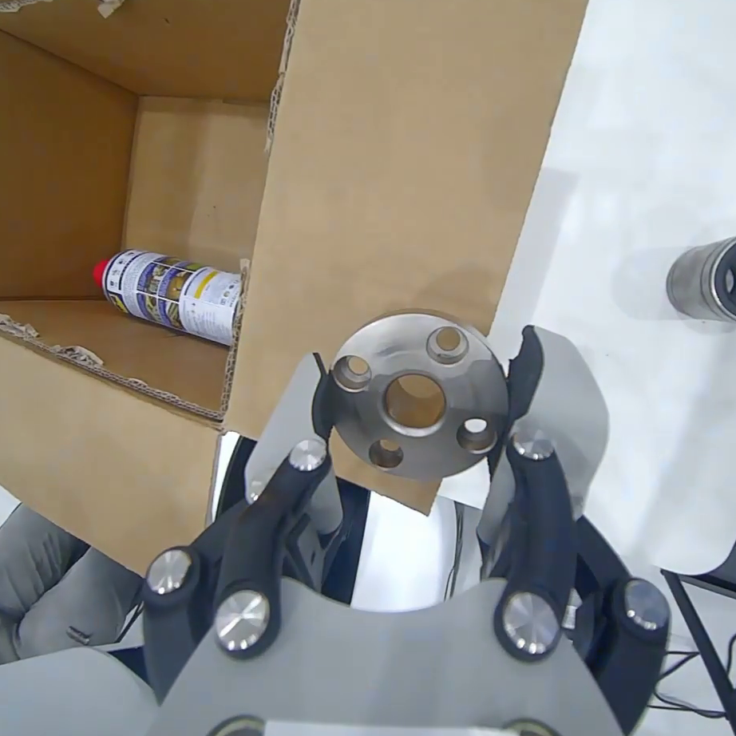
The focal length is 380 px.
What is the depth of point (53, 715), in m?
0.303
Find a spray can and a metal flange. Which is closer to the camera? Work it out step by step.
Spray can: pixel (173, 294), depth ≈ 31.5 cm
Metal flange: pixel (449, 391), depth ≈ 11.1 cm
Depths: 11.1 < 31.5
Closer to the camera: metal flange
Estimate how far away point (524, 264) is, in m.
0.299
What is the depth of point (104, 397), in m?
0.228
